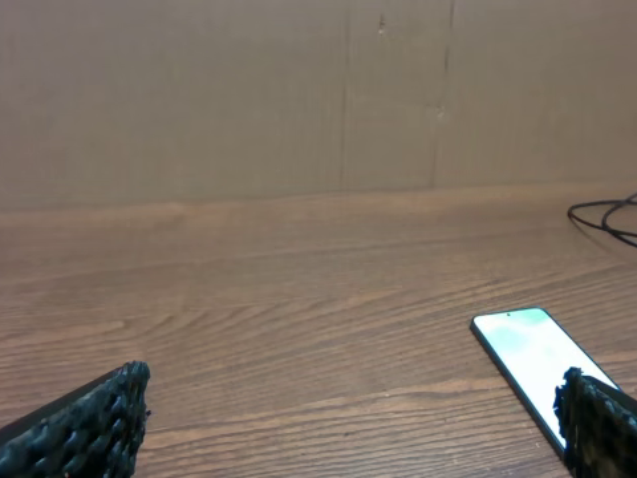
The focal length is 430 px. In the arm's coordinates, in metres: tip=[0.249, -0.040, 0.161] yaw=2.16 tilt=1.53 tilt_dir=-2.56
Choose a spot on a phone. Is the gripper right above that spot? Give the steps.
Phone: at (532, 349)
Going straight down, the gripper lands: below the picture
Gap right in the picture ~ 0.152 m
Gap up in the picture ~ 0.199 m
Picture right, in the arm's axes = (cos(yaw), sin(yaw)) = (cos(2.16), sin(2.16)) = (-0.556, 0.831)
Picture up, in the arm's axes = (-sin(yaw), cos(yaw)) = (-0.831, -0.556)
Move = gap right * picture right + gap up * picture up = 0.152 * (-0.556, 0.831) + 0.199 * (-0.831, -0.556) = (-0.250, 0.016) m
Target = tip + move = (0.249, -0.040) + (-0.250, 0.016) = (-0.001, -0.024) m
Distance to move = sqrt((-0.250)**2 + 0.016**2) = 0.251 m
Lined up (within 0.02 m)? 0.251 >= 0.02, so no
